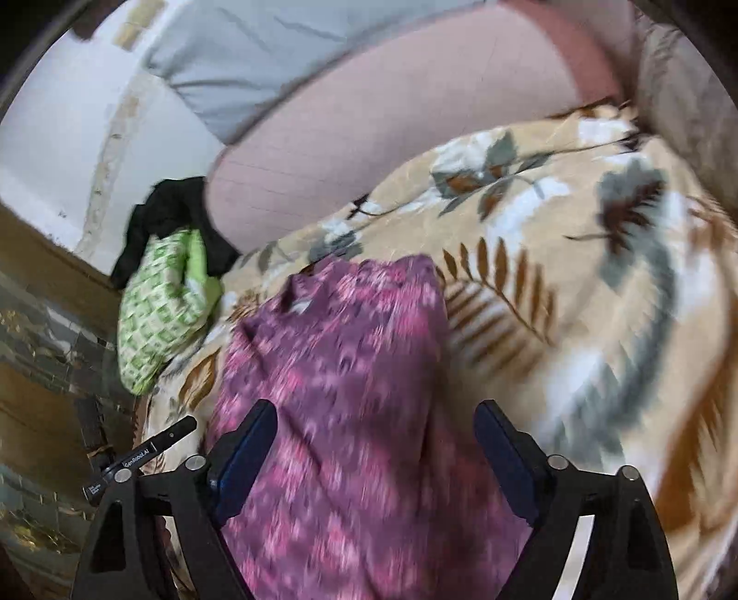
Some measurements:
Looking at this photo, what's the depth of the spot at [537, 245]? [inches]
8.5 in.
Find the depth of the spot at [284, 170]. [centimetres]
36.8 cm.
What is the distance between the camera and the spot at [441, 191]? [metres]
0.312 m.
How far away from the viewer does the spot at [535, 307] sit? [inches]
7.9 in.
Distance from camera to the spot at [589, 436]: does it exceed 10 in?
Nope.
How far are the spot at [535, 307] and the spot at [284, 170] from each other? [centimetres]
37.9 cm.
